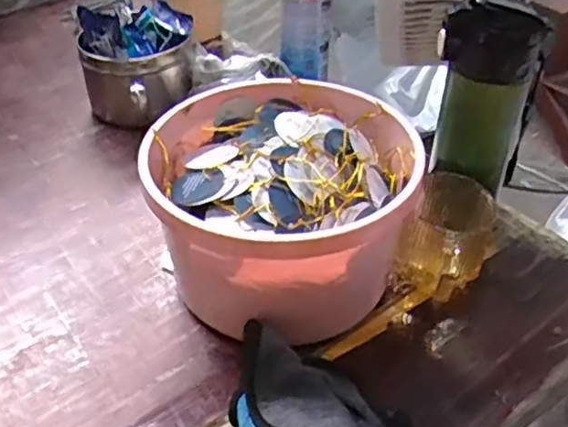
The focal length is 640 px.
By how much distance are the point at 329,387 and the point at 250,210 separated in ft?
0.465

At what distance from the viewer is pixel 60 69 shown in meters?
0.908

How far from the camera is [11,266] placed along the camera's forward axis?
0.603 m

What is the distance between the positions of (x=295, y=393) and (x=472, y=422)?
135 mm

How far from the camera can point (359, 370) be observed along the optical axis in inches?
20.16

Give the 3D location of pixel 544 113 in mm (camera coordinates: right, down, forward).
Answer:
(854, -328, 2083)

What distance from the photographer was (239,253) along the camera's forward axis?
0.434 metres

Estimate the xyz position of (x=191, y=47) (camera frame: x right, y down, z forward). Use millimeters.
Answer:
(-113, -202, 774)

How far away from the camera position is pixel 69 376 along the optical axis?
19.93 inches

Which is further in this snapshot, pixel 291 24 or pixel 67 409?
pixel 291 24

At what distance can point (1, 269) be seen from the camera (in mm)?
599

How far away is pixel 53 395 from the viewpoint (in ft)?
1.622

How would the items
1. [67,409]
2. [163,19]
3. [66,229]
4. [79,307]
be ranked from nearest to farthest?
[67,409], [79,307], [66,229], [163,19]

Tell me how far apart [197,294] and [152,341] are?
0.193 ft

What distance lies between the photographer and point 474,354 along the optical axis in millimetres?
539

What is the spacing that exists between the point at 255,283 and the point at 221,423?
10.9 cm

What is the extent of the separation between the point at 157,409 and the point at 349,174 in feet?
0.765

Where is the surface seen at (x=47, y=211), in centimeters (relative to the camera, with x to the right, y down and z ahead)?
(-24.8, -0.2, 66.8)

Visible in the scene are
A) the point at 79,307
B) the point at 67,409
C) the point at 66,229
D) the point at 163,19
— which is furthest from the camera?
the point at 163,19

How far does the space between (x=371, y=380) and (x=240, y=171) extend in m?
0.196

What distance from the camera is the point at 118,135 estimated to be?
0.778m

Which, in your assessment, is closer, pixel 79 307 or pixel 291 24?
pixel 79 307

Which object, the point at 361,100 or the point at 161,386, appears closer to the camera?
the point at 161,386
